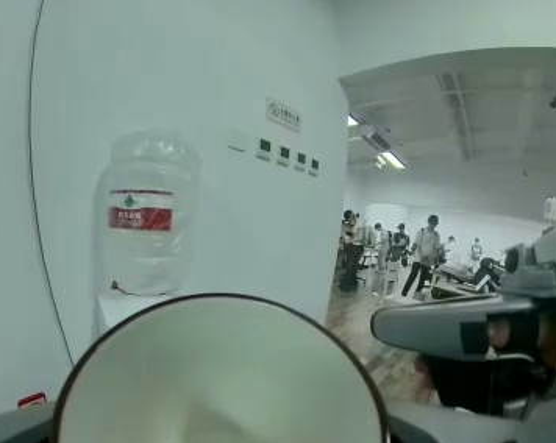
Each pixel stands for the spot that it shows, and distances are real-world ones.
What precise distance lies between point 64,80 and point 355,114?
14.224ft

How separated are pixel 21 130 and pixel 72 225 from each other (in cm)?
32.2

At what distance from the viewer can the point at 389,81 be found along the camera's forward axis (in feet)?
5.047

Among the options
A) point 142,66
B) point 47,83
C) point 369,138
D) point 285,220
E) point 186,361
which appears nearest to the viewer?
point 186,361

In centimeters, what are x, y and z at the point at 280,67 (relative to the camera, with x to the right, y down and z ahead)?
(4.2, -79.2, 117.9)

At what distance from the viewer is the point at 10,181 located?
0.393 metres

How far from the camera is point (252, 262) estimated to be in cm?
109.8

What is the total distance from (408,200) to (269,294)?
5.569m

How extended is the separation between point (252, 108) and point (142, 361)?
1.135m

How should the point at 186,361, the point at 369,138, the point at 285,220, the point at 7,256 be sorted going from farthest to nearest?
the point at 369,138 → the point at 285,220 → the point at 7,256 → the point at 186,361

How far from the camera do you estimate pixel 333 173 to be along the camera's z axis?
1587 millimetres

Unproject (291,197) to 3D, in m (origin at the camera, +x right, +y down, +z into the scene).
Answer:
(0.070, -0.127, 1.277)

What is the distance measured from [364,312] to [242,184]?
9.268ft

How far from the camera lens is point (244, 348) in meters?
0.080

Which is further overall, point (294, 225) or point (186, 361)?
point (294, 225)

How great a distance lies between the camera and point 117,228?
49.8 cm

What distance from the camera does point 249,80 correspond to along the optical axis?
3.375 feet

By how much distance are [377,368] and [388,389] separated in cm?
27.6

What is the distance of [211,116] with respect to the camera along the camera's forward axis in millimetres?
895

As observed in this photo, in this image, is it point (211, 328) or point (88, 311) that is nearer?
point (211, 328)

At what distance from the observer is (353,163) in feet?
17.966

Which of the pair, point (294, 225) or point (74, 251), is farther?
point (294, 225)

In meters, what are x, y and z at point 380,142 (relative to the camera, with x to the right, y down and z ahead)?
(1.924, -1.496, 4.497)
